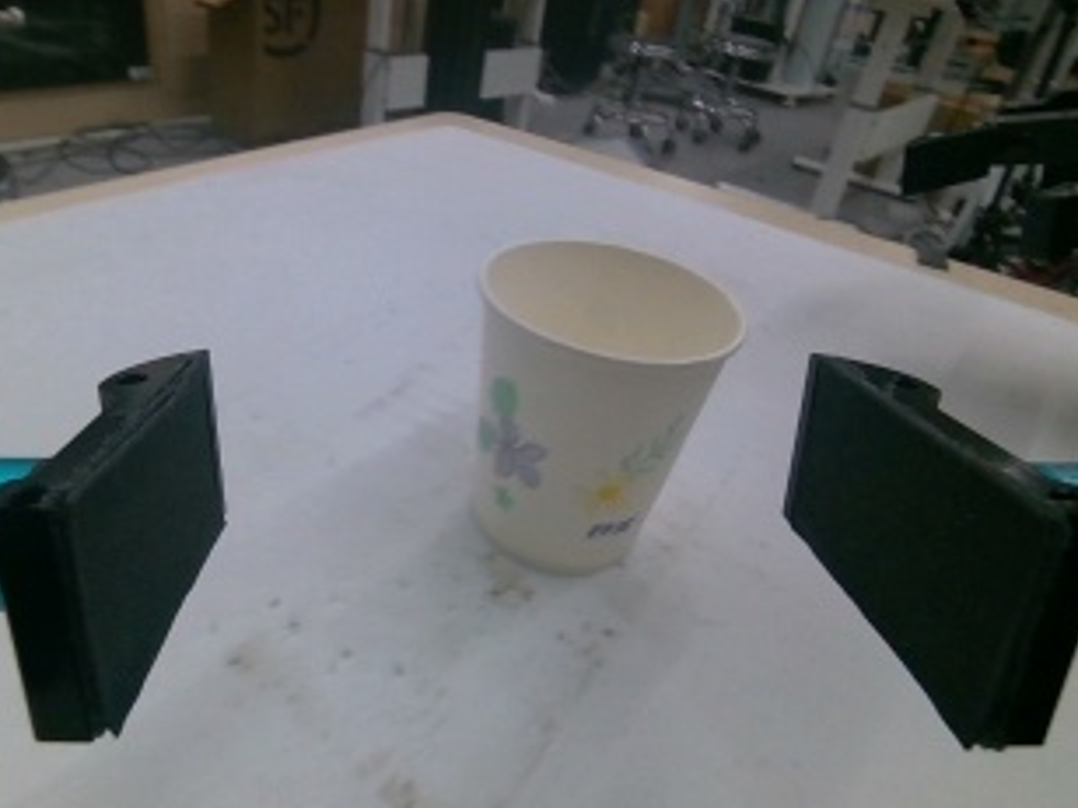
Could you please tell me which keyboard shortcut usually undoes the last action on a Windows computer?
Ctrl + Z
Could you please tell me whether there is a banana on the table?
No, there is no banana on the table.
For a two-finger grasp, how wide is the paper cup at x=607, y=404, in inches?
2.3
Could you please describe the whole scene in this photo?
A cream paper cup with a floral print stands upright on a white tabletop, between two dark gripper fingers. The tabletop has some dark specks and smudges. Behind it is a cluttered room with a cardboard box, cables on the floor, wheeled chair bases and metal frames.
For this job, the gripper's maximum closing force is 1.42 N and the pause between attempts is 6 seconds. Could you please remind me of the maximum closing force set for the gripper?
The maximum closing force is set to 1.42 N.
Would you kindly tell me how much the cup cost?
I'm sorry, but I can't tell the cup's price from a photo.
